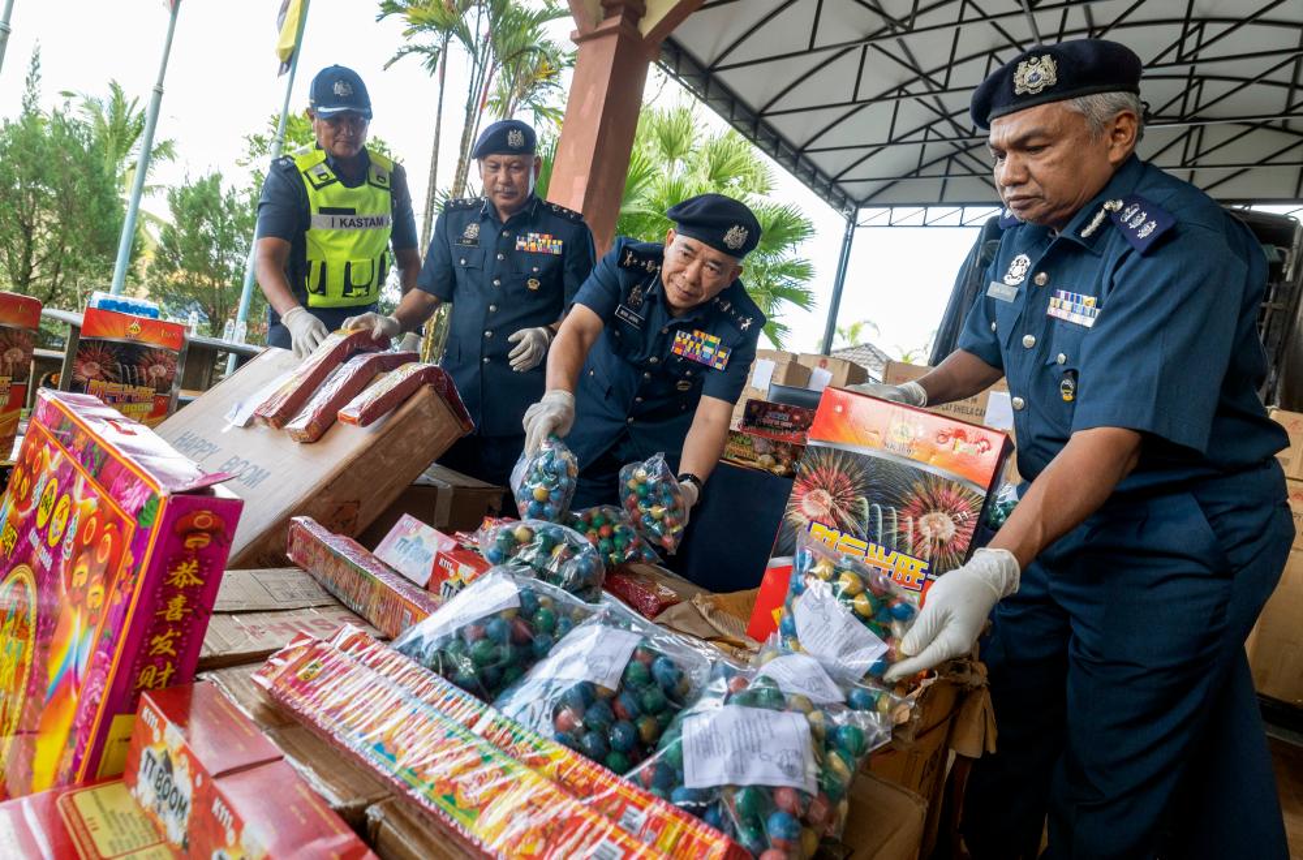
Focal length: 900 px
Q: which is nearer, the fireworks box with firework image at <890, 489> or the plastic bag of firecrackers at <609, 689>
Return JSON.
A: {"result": "plastic bag of firecrackers"}
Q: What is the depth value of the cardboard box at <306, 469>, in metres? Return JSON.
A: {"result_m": 1.576}
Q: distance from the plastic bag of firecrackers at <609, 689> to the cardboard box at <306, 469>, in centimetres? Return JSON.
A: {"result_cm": 89.0}
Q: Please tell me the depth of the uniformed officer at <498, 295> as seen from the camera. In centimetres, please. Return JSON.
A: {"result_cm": 254.7}
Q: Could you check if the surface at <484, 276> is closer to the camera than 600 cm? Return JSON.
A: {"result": true}
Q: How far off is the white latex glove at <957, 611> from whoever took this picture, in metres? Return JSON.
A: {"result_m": 1.164}
